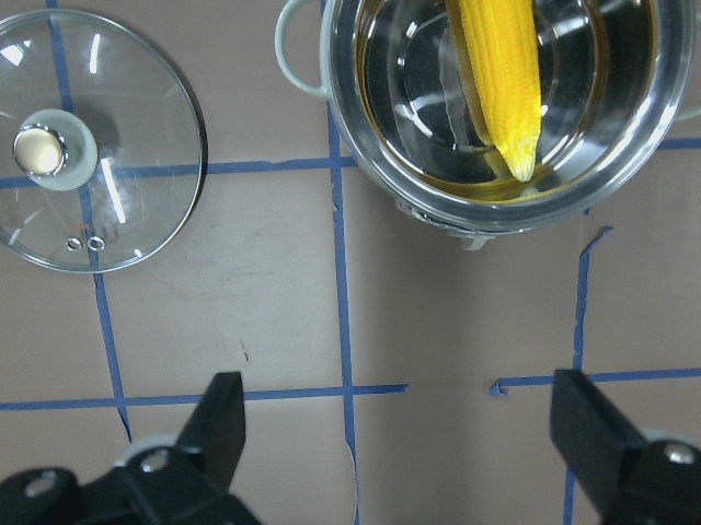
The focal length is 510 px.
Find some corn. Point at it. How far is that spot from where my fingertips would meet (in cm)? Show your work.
Where the fingertips would meet: at (396, 385), depth ≈ 15.9 cm
Corn: at (495, 30), depth ≈ 37.3 cm
Ahead = object depth - fingertip depth = 37.3 - 15.9 = 21.4 cm
Right of the fingertips ≈ 8.8 cm
Down from the fingertips ≈ -20.7 cm
Straight-line distance = sqrt(ahead^2 + right^2 + down^2) = sqrt(21.4^2 + 8.8^2 + (-20.7)^2) = 31.0 cm
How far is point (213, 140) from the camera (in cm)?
47.8
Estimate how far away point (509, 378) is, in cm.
53.7
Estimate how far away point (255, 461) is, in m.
0.561
